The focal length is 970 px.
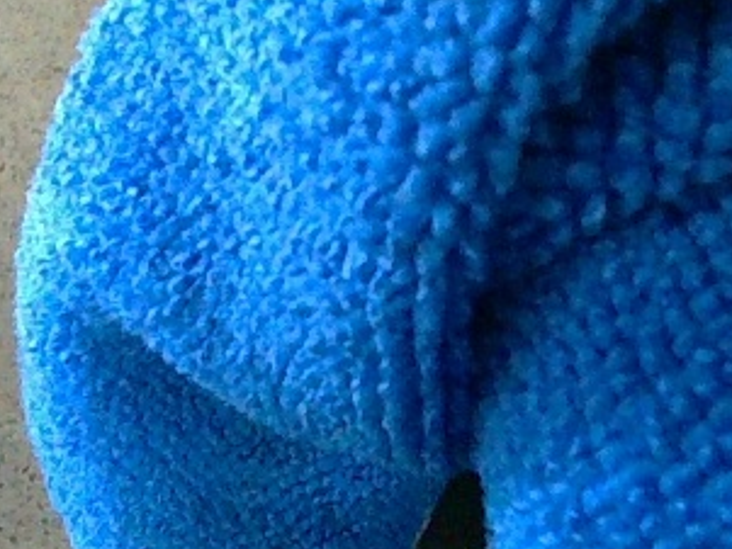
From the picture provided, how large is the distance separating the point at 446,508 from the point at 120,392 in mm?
34

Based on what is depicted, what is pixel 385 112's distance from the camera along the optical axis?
59 millimetres

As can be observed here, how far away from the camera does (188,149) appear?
71 millimetres

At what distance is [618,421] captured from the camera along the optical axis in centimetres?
5.9

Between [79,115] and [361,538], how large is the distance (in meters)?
0.053

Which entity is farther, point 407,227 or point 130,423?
point 130,423

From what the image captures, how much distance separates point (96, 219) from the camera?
7.7 centimetres

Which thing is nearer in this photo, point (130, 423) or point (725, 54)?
point (725, 54)

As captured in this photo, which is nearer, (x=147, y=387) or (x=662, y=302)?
(x=662, y=302)

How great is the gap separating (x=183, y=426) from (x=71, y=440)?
11 millimetres

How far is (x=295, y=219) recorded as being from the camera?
2.55 inches

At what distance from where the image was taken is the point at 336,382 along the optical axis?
66 mm

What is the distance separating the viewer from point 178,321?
2.93 inches

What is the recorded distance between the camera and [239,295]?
0.070 meters

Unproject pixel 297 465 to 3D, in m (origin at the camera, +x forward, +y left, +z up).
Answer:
(0.098, 0.006, -0.018)

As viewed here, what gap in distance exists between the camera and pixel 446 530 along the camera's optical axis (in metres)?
0.069

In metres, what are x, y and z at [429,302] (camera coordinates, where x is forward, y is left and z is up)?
(0.061, -0.004, -0.002)

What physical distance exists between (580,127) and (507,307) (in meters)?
0.013

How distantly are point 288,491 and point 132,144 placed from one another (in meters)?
0.043

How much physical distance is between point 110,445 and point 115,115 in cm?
3.6

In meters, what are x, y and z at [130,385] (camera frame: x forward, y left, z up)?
(0.090, 0.021, -0.010)
